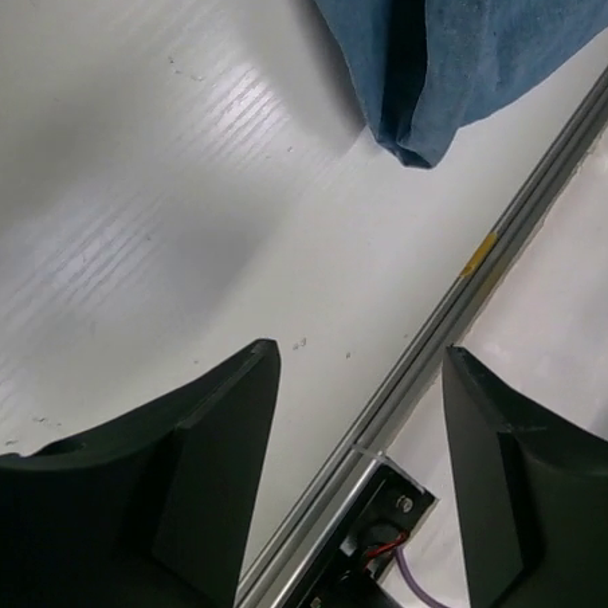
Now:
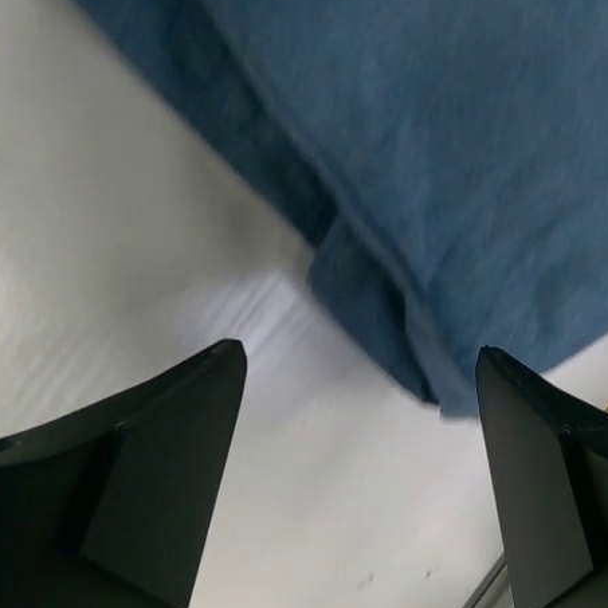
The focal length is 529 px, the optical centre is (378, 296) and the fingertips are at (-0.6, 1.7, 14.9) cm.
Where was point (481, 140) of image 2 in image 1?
out of view
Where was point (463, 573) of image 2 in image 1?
[373, 366]
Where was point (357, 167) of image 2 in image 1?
out of view
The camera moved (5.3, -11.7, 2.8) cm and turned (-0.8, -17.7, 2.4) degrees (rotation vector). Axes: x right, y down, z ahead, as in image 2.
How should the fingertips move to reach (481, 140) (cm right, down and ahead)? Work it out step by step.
Match in image 1: out of view, so can't triangulate
Depth ≈ 15.5 cm
Right of the camera = (x - centre x) × depth / focal length = (481 - 378) × 15.5 / 529 = 3.0 cm
Down from the camera = (y - centre y) × depth / focal length = (140 - 296) × 15.5 / 529 = -4.6 cm
Offset = (right, down, depth) - fingertips = (3.0, -4.6, 15.5) - (-0.6, 1.7, 14.9) = (3.6, -6.3, 0.6) cm
Between the fingers? no
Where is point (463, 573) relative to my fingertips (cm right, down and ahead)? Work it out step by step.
Match in image 1: (373, 366)
Lens distortion: small
Without the rotation = (373, 366) rotated by (0.8, 17.7, -2.4) degrees = (544, 358)
Parallax in y = 358 - 573 = -215 px
Pixels from centre = 358 - 296 = 62 px
Depth = (focal length × move down - pixels from centre × move ahead) / parallax = (529 × (-11.7) - 62 × 2.8) / (-215) = (-6189.3 - 173.6) / (-215) = -6362.9 / (-215) = 29.6 cm
Right of the camera ≈ 4.8 cm
Down from the camera ≈ 15.7 cm
Offset = (right, down, depth) - fingertips = (4.8, 15.7, 29.6) - (-0.6, 1.7, 14.9) = (5.4, 14.0, 14.7) cm
Between the fingers? no
